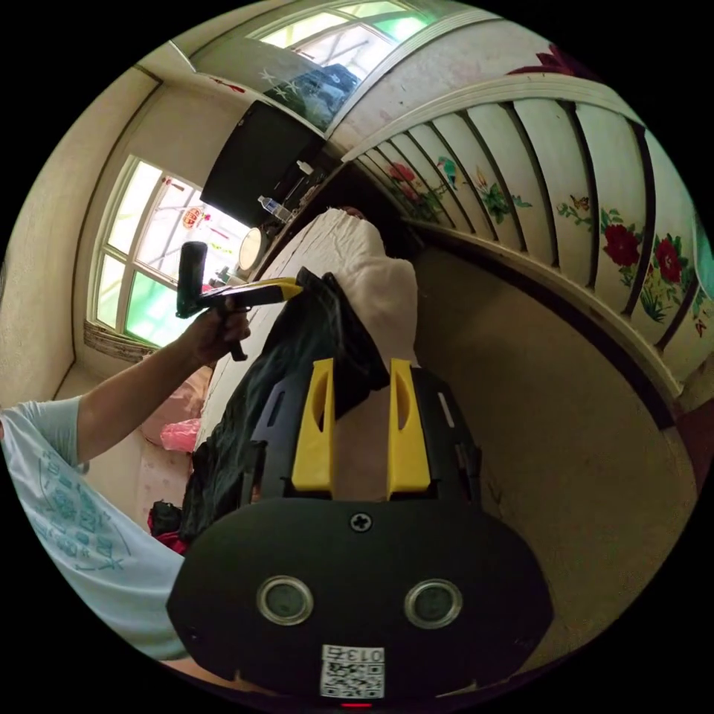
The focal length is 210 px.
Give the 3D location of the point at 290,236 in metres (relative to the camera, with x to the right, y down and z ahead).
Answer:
(-0.466, -0.871, 1.250)

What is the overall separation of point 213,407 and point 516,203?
147.1 cm

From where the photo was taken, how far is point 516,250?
0.659 metres

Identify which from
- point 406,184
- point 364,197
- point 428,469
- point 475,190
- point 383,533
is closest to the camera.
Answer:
point 383,533

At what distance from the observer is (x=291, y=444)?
7.1cm

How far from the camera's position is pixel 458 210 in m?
0.778

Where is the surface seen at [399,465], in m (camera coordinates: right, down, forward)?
(0.014, 0.035, 0.065)

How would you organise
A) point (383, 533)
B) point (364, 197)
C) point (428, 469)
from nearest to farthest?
point (383, 533)
point (428, 469)
point (364, 197)

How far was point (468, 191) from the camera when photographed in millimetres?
599

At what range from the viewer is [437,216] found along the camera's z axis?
0.979 meters

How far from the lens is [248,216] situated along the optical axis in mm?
1511

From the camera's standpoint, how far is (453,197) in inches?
28.03

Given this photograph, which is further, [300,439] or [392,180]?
[392,180]

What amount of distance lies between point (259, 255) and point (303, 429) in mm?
1846

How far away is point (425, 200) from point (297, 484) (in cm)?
134.5

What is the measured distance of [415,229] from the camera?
4.532 feet

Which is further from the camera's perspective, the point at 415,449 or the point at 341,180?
the point at 341,180

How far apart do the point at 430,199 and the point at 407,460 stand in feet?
4.170

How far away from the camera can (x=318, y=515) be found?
4.6 centimetres

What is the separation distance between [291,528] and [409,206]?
62.01 inches

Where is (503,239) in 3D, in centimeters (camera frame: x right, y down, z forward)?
(63.6, -53.3, 68.5)

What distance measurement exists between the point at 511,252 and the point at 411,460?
40.53 inches
